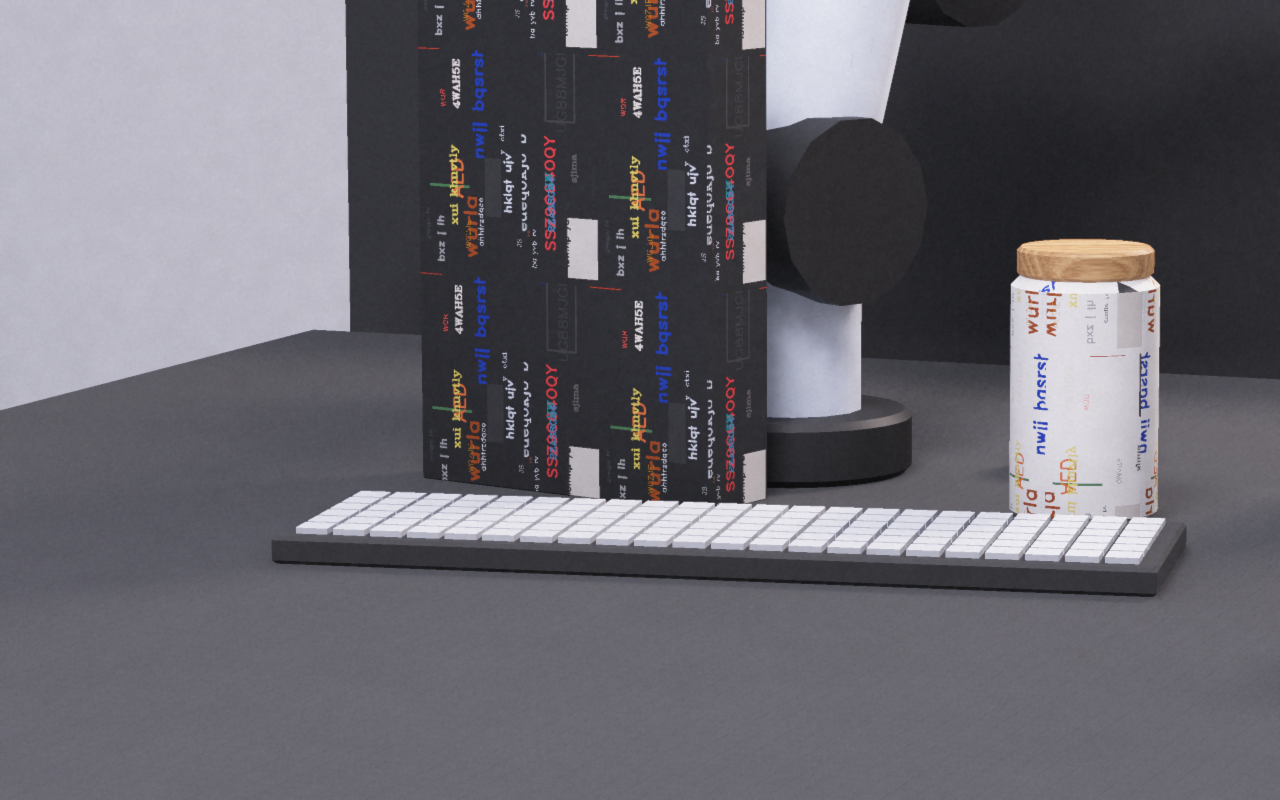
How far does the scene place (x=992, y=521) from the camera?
2120mm

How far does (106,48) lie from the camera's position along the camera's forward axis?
19.672ft

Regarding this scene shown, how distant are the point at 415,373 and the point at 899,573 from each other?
2.605 feet

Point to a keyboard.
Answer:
(740,543)

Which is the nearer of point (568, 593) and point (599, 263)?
point (568, 593)

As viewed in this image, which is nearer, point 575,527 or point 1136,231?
point 575,527

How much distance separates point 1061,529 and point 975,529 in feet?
0.137

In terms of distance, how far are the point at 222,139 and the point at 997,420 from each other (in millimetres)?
3532

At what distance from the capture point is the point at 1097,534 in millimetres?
2082

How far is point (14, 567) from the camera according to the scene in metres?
2.103

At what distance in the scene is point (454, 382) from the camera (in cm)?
234.1

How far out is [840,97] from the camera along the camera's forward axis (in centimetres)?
233.1

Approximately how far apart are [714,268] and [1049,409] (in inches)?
7.54

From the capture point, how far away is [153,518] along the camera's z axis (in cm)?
224.0

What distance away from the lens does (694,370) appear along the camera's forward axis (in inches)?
88.24

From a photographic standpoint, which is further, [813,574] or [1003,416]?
[1003,416]

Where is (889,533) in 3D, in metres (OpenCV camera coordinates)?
(0.121, 0.065, 2.088)

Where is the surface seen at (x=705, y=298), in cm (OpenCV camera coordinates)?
(3.4, -5.3, 223.1)
